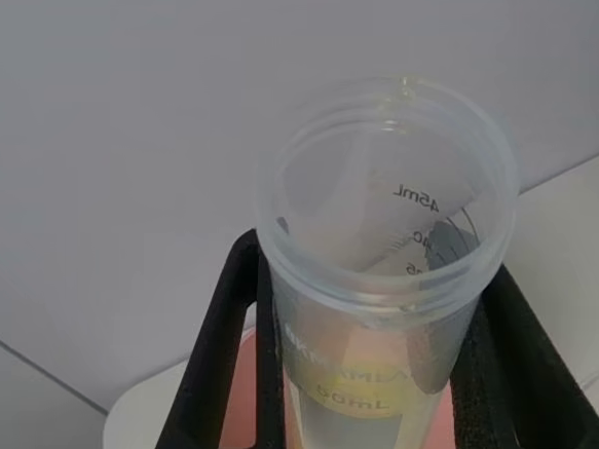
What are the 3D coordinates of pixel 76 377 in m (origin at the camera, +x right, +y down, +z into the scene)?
(-0.148, 0.102, 0.434)

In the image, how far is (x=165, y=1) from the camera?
28.7 cm

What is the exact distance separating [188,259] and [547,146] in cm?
21.9

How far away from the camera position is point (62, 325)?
0.398m

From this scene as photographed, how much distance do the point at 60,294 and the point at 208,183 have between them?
113 mm

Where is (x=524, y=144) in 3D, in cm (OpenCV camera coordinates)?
(13.0, -4.6, 38.5)

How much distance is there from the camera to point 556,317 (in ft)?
1.147

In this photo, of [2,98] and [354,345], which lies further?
[2,98]

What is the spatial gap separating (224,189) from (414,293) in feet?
0.903

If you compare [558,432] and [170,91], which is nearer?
[558,432]

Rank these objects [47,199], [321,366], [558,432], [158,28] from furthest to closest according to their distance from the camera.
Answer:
[47,199]
[158,28]
[321,366]
[558,432]

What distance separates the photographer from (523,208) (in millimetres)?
402

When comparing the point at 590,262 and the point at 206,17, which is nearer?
the point at 206,17

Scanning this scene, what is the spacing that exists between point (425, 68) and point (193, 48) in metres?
0.115

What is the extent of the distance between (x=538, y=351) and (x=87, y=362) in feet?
1.254

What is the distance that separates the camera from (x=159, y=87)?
1.023ft

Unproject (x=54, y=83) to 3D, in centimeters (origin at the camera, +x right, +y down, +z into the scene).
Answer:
(-10.9, -6.2, 29.9)

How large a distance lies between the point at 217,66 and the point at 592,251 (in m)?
0.225

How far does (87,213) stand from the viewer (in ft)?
1.140

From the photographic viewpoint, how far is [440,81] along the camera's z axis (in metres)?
0.343

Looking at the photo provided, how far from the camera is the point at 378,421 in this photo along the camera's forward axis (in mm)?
114

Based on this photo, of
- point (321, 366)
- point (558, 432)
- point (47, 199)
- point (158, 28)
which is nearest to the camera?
point (558, 432)

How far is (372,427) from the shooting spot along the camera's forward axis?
11.6cm
